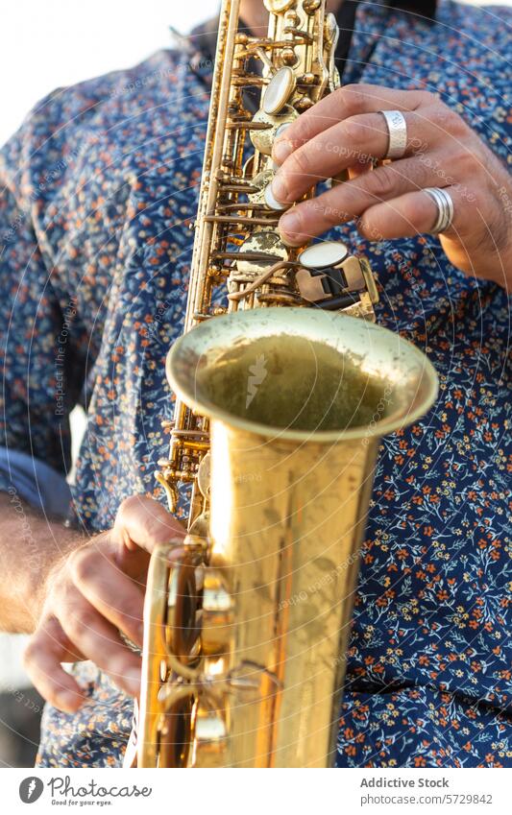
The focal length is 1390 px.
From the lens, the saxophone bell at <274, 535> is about 0.630 metres away.
